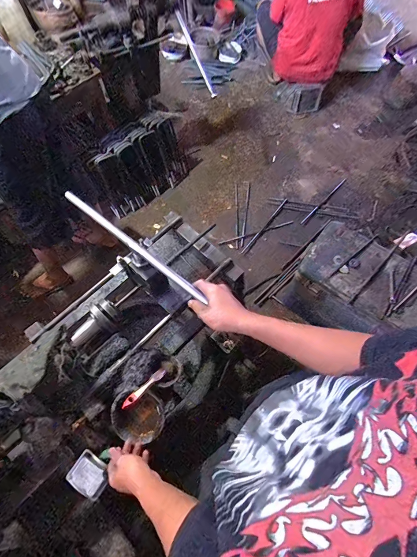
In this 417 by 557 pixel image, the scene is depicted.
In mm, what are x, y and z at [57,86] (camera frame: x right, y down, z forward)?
(-656, -835, 1315)

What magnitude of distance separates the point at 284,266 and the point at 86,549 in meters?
1.41

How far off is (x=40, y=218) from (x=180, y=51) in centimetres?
169.6

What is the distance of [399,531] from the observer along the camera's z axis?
0.618ft

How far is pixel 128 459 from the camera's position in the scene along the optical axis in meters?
0.58

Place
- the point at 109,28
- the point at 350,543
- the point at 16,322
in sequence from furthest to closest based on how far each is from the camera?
the point at 16,322 > the point at 109,28 > the point at 350,543

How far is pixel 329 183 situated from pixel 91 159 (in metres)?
1.36

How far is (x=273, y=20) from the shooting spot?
78.99 inches

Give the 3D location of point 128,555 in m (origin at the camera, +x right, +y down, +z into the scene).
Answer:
(-0.270, 0.928, 1.011)

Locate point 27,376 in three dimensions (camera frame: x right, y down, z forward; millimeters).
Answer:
(-375, 204, 626)

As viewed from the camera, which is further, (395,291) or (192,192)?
(192,192)

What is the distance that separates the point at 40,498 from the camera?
3.315ft

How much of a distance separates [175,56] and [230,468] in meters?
2.73

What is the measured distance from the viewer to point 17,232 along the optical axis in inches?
57.79

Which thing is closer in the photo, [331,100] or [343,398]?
[343,398]

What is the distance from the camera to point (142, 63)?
1.51m

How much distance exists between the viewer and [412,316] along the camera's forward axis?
110.2cm

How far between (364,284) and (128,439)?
38.55 inches

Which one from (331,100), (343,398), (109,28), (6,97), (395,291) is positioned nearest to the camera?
(343,398)

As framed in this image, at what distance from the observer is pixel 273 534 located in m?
0.25

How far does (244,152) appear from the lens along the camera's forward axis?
2027mm

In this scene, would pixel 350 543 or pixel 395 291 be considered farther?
pixel 395 291

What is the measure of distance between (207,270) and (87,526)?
0.96 metres
